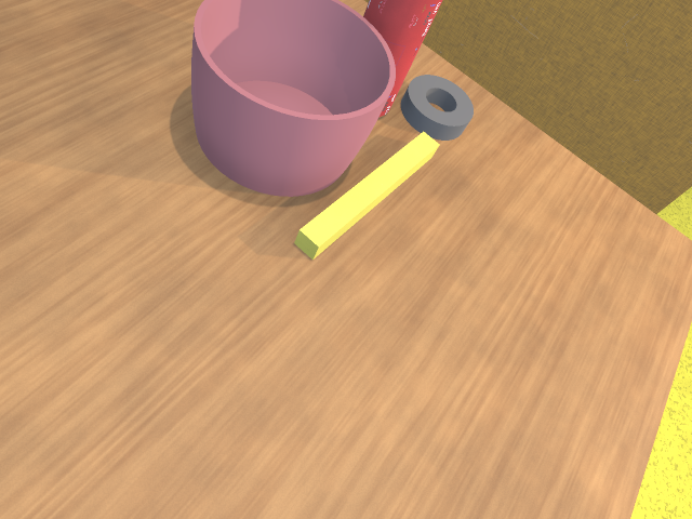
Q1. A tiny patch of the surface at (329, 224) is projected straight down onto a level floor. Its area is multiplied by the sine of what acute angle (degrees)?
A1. 90°

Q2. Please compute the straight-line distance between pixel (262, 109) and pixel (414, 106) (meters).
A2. 0.20 metres

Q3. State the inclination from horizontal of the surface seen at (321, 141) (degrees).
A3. 89°

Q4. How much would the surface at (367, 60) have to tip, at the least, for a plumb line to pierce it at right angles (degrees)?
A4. 89°

